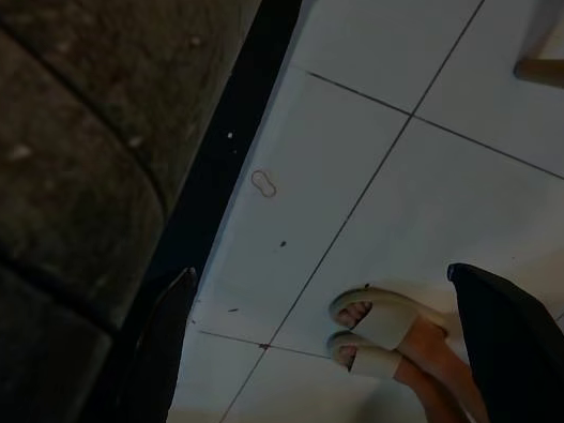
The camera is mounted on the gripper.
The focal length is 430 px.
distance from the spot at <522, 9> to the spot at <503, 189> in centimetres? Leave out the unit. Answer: 25.2
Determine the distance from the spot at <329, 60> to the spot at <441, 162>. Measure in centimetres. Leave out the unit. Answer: 22.2
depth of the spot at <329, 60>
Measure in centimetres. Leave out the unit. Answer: 54.3
